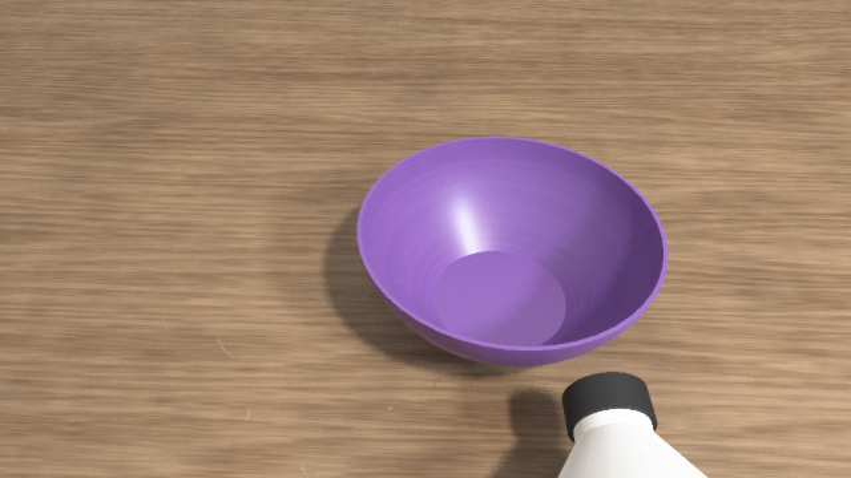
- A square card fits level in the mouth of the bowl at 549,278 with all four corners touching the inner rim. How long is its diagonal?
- about 4.9 inches
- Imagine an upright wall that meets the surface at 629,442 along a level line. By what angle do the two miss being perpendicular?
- about 33°
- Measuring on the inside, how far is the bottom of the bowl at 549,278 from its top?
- about 1.9 inches
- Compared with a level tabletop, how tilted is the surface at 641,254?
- about 65°
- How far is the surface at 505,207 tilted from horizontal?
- about 51°
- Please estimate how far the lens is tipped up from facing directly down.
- about 46°
